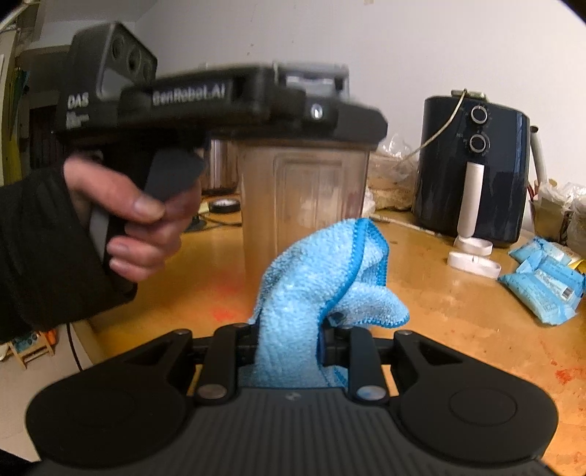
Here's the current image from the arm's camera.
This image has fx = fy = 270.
hey which is further back, the worn wooden table near (458, 311) or the surface at (360, 137)
It may not be in the frame, in which case answer 'can't see it'.
worn wooden table near (458, 311)
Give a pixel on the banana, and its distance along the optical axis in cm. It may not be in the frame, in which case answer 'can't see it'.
can't see it
